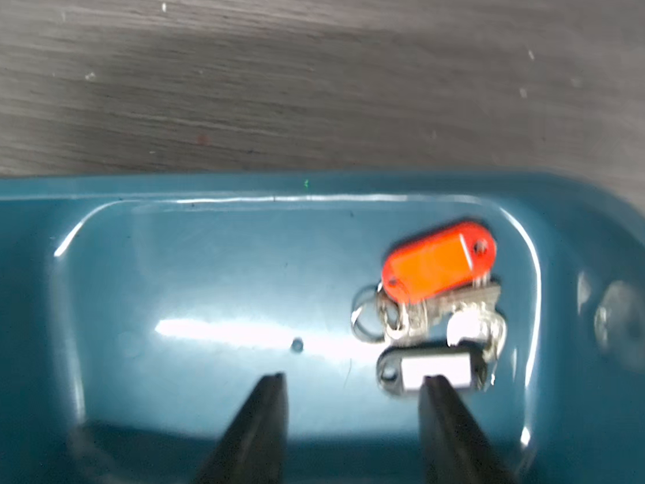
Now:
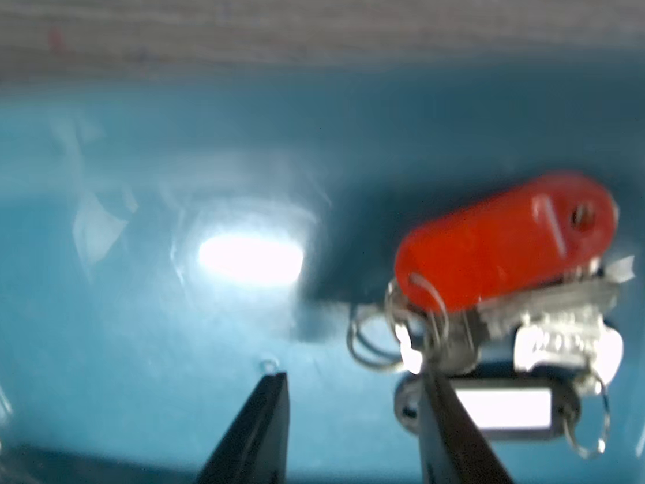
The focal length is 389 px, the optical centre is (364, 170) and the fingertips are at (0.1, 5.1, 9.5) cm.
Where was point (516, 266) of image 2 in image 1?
[446, 277]
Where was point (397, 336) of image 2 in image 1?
[381, 321]
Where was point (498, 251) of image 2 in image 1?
[437, 264]
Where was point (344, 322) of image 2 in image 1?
[348, 313]
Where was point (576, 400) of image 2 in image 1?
[484, 363]
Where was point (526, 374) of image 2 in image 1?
[455, 346]
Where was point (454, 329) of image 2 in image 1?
[414, 316]
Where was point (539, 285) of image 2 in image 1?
[459, 288]
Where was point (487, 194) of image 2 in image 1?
[430, 234]
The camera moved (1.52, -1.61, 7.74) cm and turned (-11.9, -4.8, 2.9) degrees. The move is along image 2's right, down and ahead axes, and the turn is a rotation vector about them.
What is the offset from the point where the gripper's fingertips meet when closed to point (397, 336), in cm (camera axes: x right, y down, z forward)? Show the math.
Match in image 1: (381, 321)
Lens distortion: small
Without the rotation = (381, 321) rotated by (11.9, 4.8, -2.9) degrees = (417, 233)
Disparity in y = 233 - 336 = -103 px
Pixels from centre = 233 - 170 = 63 px
Depth = (focal length · move down - pixels from centre · move ahead) / disparity = (389 · (-1.61) - 63 · 7.74) / (-103) = (-626.29 - 487.62) / (-103) = -1113.91 / (-103) = 10.8 cm
Right of the camera ≈ 0.9 cm
Down from the camera ≈ 4.3 cm
From the fingertips = (right, down, depth) - fingertips = (0.9, 4.3, 10.8) - (0.1, 5.1, 9.5) = (0.8, -0.8, 1.3) cm
Is that point where the fingertips would close? maybe
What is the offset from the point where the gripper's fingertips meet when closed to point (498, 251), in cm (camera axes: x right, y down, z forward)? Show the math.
Match in image 1: (437, 264)
Lens distortion: small, but non-square pixels can throw off triangulation
Depth ≈ 8.6 cm
Right of the camera = (x - centre x) · depth / focal length = (498 - 364) · 8.6 / 389 = 3.0 cm
Down from the camera = (y - centre y) · depth / focal length = (251 - 170) · 8.6 / 389 = 1.8 cm
From the fingertips = (right, down, depth) - fingertips = (3.0, 1.8, 8.6) - (0.1, 5.1, 9.5) = (2.9, -3.3, -0.9) cm
Is that point where the fingertips would close? no
